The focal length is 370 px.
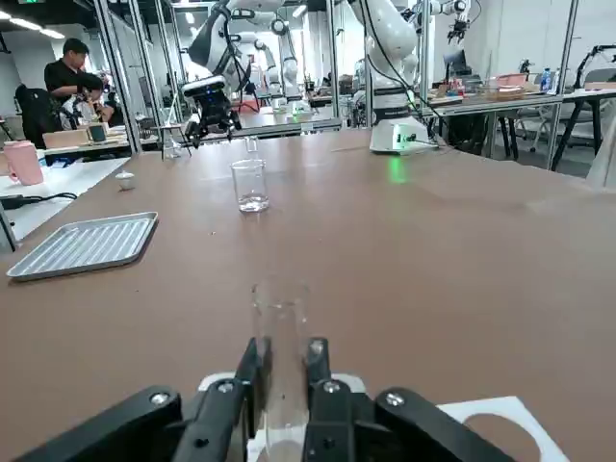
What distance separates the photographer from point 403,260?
0.533 m

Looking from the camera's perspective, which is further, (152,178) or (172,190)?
(152,178)

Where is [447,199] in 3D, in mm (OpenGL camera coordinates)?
(280, 75, -761)

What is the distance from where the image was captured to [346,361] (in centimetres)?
35.2

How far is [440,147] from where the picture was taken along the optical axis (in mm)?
1277

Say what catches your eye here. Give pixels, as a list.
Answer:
- beaker (248, 186)
- clear test tube (280, 346)

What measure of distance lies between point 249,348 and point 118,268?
0.532 meters

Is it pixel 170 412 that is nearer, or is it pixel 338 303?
pixel 170 412

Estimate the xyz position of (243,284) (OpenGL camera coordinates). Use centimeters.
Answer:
(-8.9, -6.5, -50.5)

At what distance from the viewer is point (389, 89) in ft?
3.979

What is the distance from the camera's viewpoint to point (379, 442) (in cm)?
9.8

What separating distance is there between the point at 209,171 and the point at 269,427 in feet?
3.808

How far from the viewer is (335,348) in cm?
37.0

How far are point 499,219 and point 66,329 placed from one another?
66.1 centimetres

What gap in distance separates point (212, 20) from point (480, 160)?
0.875m

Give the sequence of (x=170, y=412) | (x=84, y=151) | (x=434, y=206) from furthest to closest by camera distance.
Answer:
(x=84, y=151)
(x=434, y=206)
(x=170, y=412)

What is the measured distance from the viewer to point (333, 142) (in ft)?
5.127

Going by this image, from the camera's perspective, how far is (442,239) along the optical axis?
588mm
